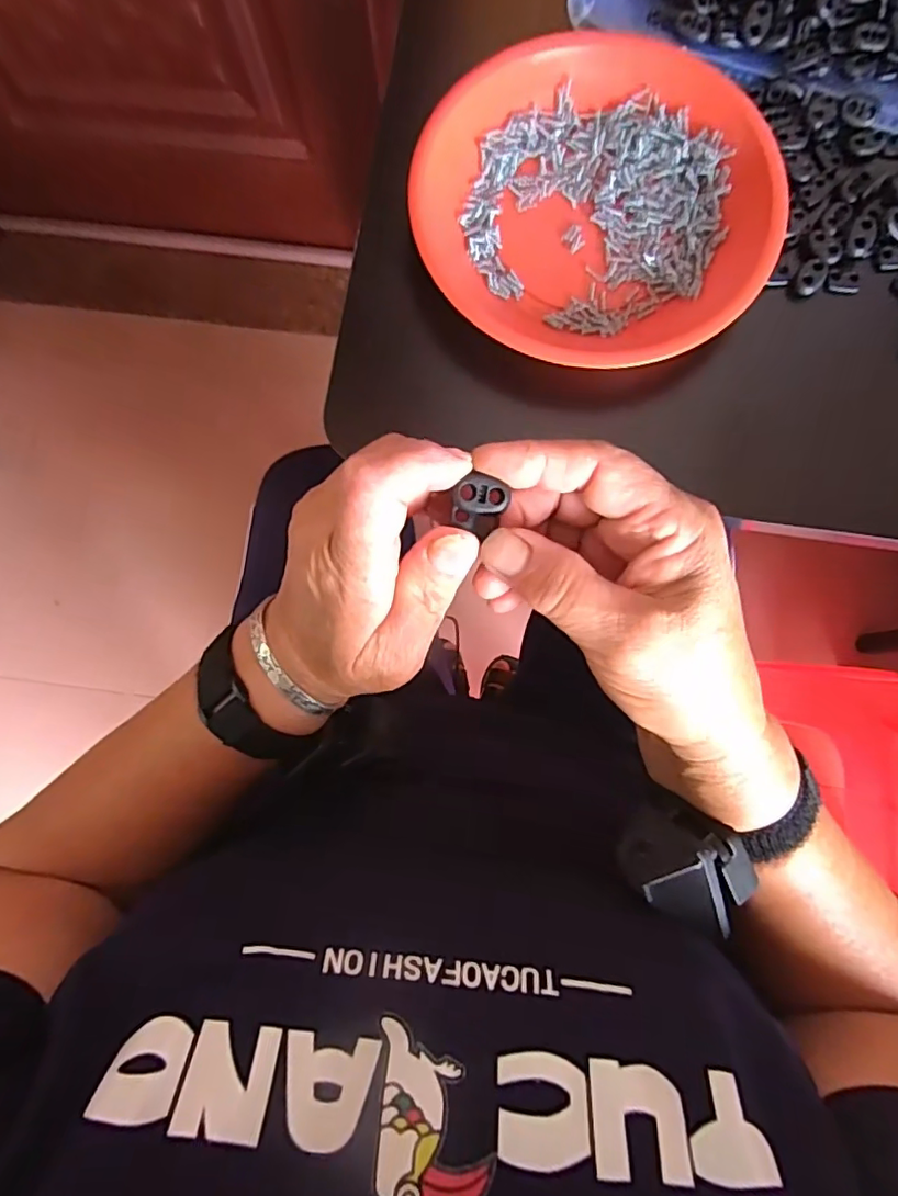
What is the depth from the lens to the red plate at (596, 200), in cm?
33.5
